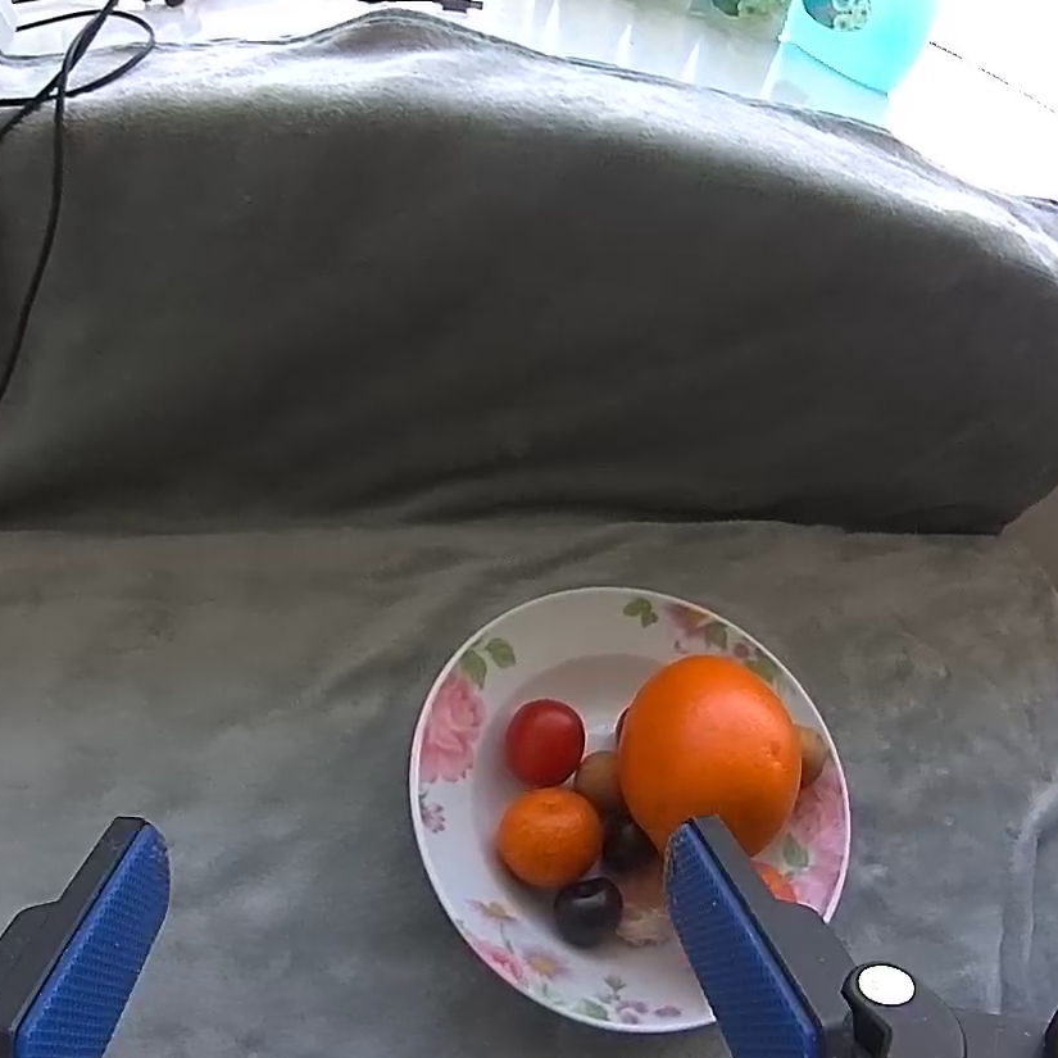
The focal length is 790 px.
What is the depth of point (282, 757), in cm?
30.2
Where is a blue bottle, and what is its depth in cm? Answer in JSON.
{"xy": [863, 16], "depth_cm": 40.0}
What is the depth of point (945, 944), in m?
0.273
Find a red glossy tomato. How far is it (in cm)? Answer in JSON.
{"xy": [543, 739], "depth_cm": 28.8}
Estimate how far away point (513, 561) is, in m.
0.362
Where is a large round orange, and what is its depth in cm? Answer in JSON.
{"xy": [705, 745], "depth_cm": 23.6}
